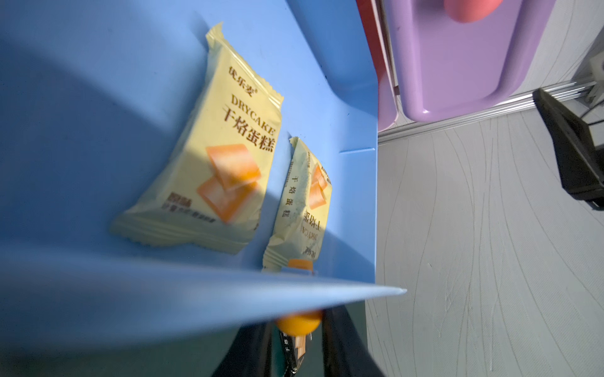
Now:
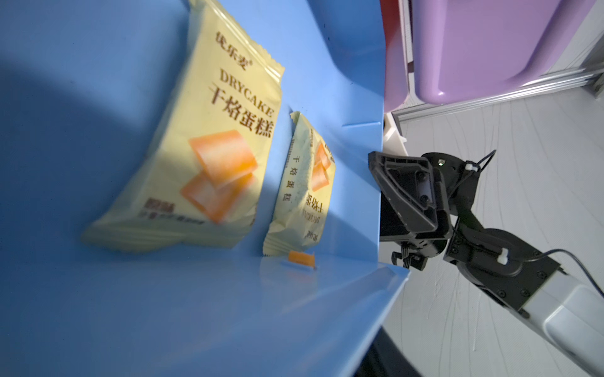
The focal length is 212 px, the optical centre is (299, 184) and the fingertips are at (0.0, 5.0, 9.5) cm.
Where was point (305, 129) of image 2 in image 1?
[303, 152]
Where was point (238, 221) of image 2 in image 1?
[244, 224]
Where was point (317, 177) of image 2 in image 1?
[314, 196]
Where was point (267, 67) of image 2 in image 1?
[269, 96]
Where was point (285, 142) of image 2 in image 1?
[285, 164]
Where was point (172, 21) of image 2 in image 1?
[193, 59]
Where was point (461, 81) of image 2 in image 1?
[442, 99]
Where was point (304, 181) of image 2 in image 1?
[302, 198]
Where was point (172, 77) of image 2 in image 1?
[192, 101]
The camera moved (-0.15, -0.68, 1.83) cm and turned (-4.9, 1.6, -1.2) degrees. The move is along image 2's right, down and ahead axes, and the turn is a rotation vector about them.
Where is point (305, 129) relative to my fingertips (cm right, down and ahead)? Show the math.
In image 1: (303, 152)
Lens distortion: small
With the camera's turn undone = (303, 152) rotated by (4.9, -1.6, 1.2) degrees = (298, 133)
Parallax in x = 298 - 305 = -7 px, too small to triangulate
Estimated depth ~ 12.8 cm
Right of the camera ~ 0.4 cm
Down from the camera ~ -3.1 cm
Offset = (right, down, depth) - fingertips = (0.4, -3.1, 12.8) - (0.0, 5.0, 9.5) = (0.4, -8.1, 3.3) cm
Between the fingers? no
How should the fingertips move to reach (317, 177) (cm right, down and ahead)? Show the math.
In image 1: (314, 196)
Lens distortion: small
With the camera's turn undone = (314, 196) rotated by (4.9, -1.6, 1.2) degrees = (308, 178)
Parallax in x = 308 - 317 = -9 px, too small to triangulate
Estimated depth ~ 12.8 cm
Right of the camera = (x - centre x) * depth / focal length = (317 - 299) * 12.8 / 212 = 1.1 cm
Down from the camera = (y - centre y) * depth / focal length = (177 - 184) * 12.8 / 212 = -0.4 cm
Offset = (right, down, depth) - fingertips = (1.1, -0.4, 12.8) - (0.0, 5.0, 9.5) = (1.1, -5.4, 3.3) cm
Between the fingers? no
